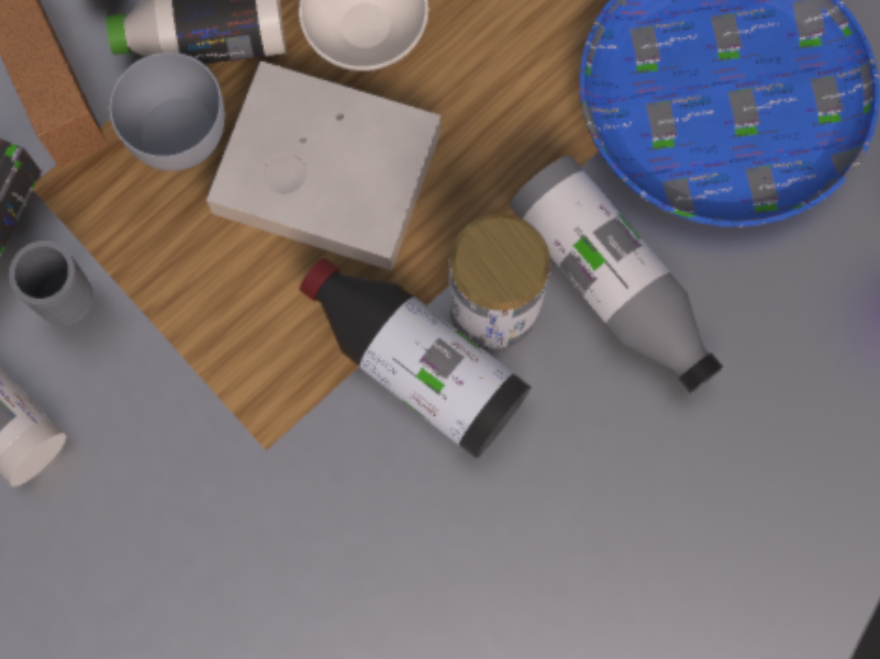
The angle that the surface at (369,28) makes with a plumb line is 90°.
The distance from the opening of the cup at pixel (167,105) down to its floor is 6 cm.
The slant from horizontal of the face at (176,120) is 0°.
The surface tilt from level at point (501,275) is 0°.
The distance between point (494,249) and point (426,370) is 10 cm.
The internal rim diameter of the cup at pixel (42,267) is 4 cm.
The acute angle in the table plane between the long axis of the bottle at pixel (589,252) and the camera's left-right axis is 53°.
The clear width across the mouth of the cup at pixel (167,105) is 8 cm.
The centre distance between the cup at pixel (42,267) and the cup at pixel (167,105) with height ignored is 15 cm.
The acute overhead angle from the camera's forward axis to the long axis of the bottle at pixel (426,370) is 52°.
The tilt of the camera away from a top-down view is 13°.
